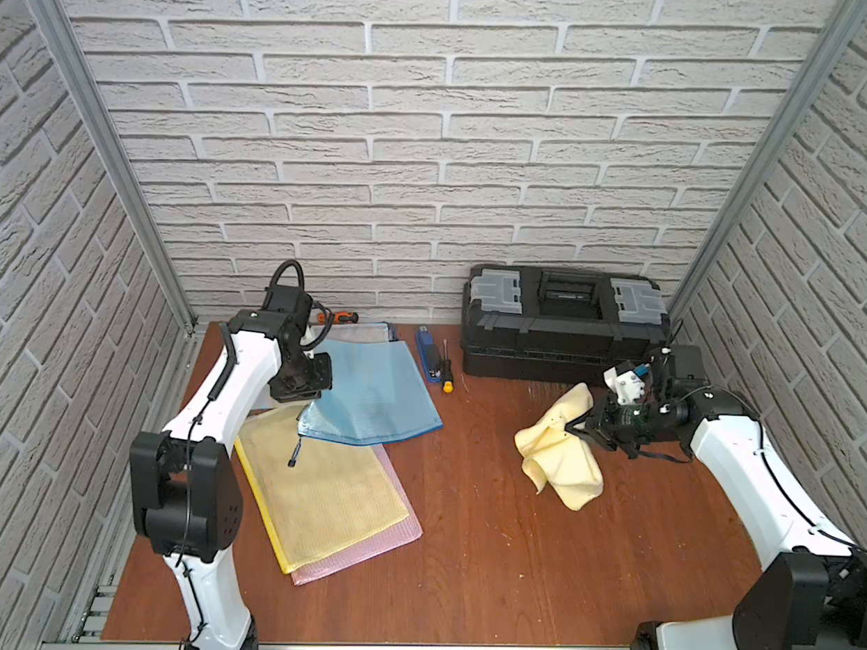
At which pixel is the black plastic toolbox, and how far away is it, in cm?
(528, 322), 99.6 cm
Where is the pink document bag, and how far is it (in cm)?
(408, 532), 89.5 cm
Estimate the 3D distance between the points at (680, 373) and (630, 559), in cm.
38.9
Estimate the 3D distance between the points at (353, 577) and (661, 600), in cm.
51.6
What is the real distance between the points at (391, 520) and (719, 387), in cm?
75.5
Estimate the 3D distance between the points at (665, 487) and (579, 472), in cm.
27.2
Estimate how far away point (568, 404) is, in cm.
84.0
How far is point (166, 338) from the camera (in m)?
1.19
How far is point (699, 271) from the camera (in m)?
1.11
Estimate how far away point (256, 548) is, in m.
0.89
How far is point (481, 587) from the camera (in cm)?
84.8
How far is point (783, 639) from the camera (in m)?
0.42
